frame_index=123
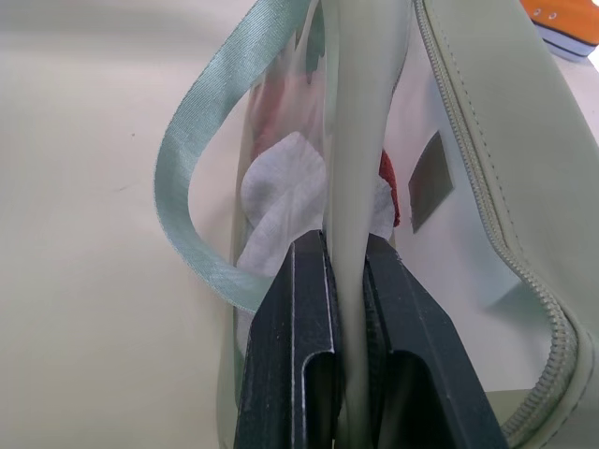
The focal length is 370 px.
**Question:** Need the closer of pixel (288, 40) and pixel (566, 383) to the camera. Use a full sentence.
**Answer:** Of pixel (288, 40) and pixel (566, 383), the camera is closer to pixel (566, 383).

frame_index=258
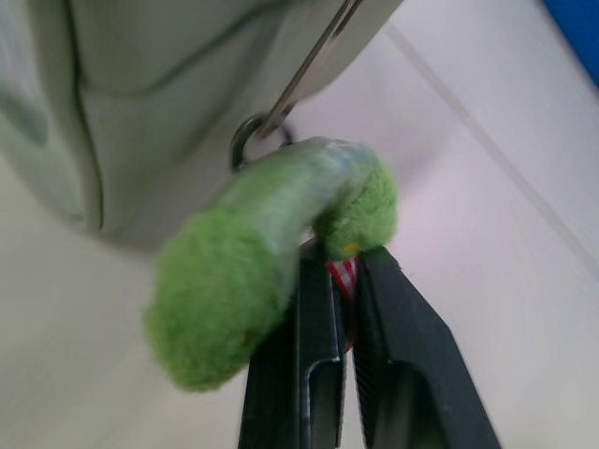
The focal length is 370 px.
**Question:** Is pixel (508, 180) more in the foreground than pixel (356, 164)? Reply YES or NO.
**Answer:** NO

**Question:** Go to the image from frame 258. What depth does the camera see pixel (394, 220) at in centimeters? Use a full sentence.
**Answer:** Seen from the camera, pixel (394, 220) lies at a depth of 8.1 centimeters.

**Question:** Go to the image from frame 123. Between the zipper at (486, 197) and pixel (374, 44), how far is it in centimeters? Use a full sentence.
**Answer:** distance from pixel (374, 44) to the zipper at (486, 197) is roughly 4.4 centimeters

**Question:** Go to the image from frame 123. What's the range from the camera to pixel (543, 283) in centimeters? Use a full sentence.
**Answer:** From where the picture was taken, pixel (543, 283) is about 7.5 centimeters away.

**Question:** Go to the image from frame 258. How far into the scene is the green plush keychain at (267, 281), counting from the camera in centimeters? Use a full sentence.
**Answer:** From the lens, the green plush keychain at (267, 281) is about 6.0 centimeters away.

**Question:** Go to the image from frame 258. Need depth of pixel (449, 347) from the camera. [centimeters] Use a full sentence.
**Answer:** Relative to the camera, pixel (449, 347) sits at a depth of 6.3 centimeters.

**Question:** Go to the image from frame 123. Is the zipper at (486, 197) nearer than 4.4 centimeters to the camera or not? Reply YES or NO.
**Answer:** NO

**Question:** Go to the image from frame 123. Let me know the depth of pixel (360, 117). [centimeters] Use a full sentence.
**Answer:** The z-distance from the camera to pixel (360, 117) is 7.3 centimeters.

